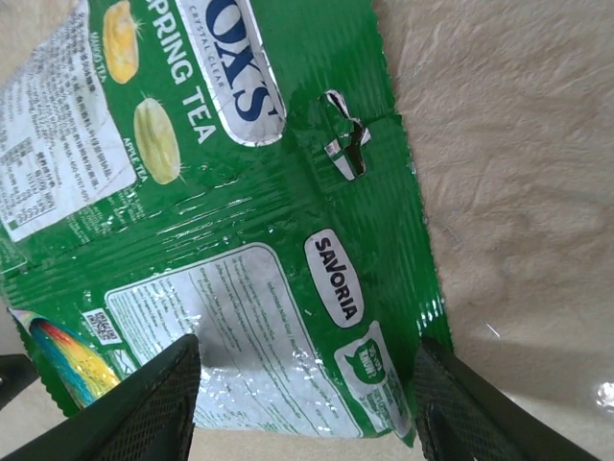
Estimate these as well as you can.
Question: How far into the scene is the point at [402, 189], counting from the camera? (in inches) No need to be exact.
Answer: 3 inches

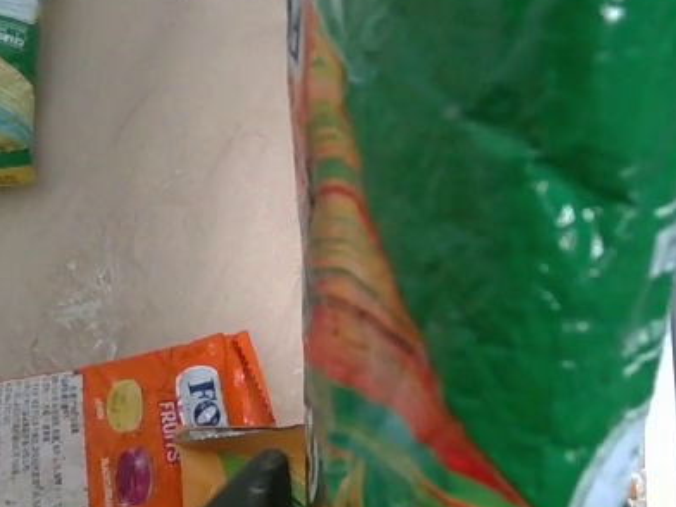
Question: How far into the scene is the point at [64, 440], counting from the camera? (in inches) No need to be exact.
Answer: 8 inches

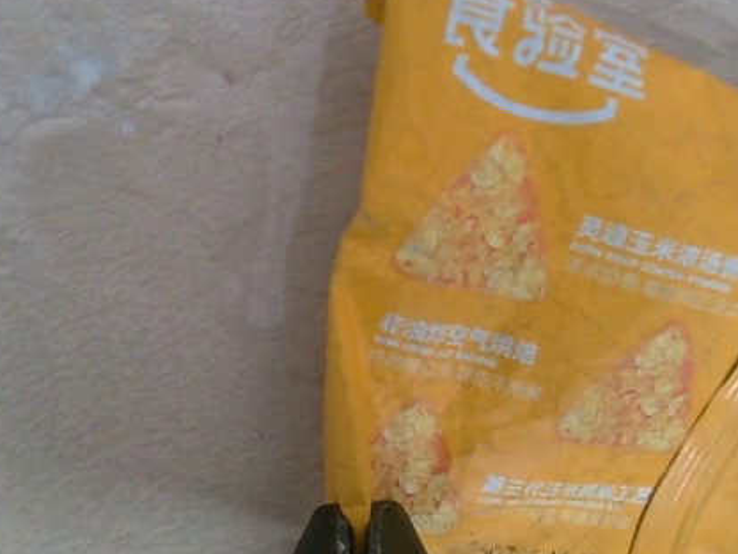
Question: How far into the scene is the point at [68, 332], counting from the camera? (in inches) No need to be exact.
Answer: 4 inches

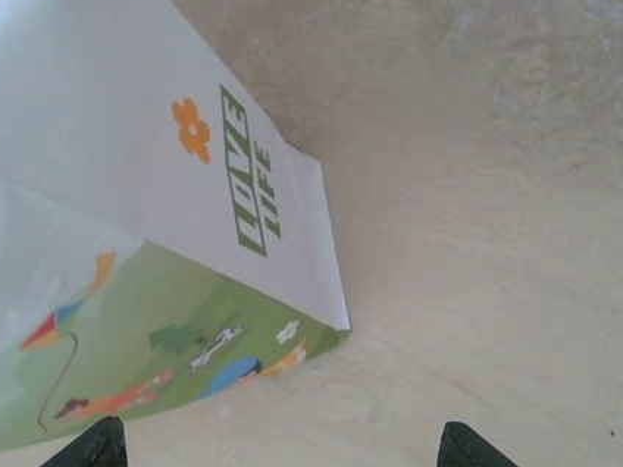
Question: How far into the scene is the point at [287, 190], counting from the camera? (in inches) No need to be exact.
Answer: 12 inches

